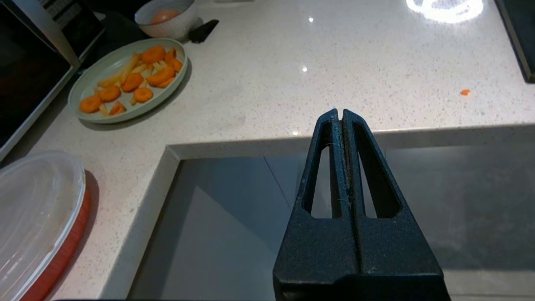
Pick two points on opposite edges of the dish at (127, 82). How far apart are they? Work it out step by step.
Actual size ≈ 19.3 cm
Edge pixels: (76, 115), (183, 48)
Size in pixels = √((183 − 76)² + (115 − 48)²) = 126 px
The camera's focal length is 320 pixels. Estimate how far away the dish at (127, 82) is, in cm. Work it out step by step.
Depth = focal length × actual size ÷ size in pixels = 320 × 19.3 ÷ 126 = 49.0 cm
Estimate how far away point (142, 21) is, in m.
0.574
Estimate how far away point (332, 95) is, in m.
0.443
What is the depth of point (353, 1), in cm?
59.8
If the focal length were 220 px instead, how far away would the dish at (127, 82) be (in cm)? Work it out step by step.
Depth = focal length × actual size ÷ size in pixels = 220 × 19.3 ÷ 126 = 33.7 cm
